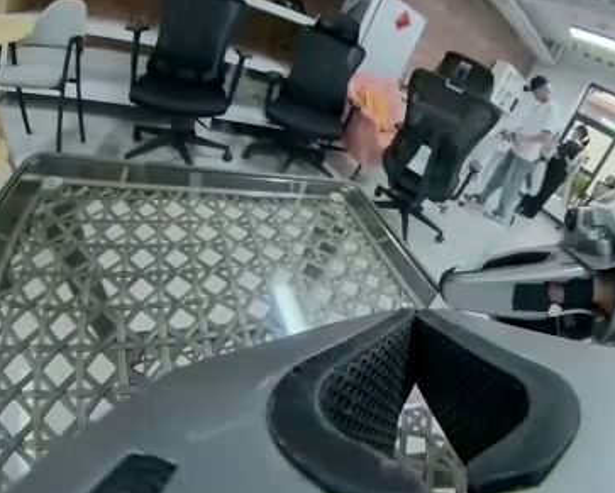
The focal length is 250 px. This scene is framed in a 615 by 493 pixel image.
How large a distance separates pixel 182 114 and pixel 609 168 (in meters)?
4.92

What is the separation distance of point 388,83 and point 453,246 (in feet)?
4.63

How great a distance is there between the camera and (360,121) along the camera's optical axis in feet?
4.94

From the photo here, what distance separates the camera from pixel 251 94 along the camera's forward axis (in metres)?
2.06

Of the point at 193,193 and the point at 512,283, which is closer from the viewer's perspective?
the point at 512,283

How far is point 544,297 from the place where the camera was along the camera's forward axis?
0.11m

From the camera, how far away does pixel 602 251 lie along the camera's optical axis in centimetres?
8.7

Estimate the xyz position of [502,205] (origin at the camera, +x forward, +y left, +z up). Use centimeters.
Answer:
(213.5, -200.8, 35.6)

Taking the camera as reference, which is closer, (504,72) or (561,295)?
(561,295)

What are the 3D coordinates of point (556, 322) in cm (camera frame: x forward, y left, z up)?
(13.9, -18.3, -7.4)

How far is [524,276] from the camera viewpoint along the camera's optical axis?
4.73 inches

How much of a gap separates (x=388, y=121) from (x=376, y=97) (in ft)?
0.67

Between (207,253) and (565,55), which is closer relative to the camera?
(207,253)

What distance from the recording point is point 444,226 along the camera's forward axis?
5.826 ft

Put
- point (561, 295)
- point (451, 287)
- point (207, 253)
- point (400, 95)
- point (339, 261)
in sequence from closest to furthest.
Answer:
point (561, 295), point (451, 287), point (207, 253), point (339, 261), point (400, 95)

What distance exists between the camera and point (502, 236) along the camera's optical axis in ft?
6.36

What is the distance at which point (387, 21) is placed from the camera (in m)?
1.40

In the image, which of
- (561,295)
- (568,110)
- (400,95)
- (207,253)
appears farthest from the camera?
(568,110)

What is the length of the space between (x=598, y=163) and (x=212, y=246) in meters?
4.71

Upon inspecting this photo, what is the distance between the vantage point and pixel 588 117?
1.93 m

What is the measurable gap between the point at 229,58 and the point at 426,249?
5.855 feet

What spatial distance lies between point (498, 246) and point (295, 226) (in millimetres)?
2112

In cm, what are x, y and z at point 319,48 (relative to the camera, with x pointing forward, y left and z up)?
(139.2, 1.5, 126.7)
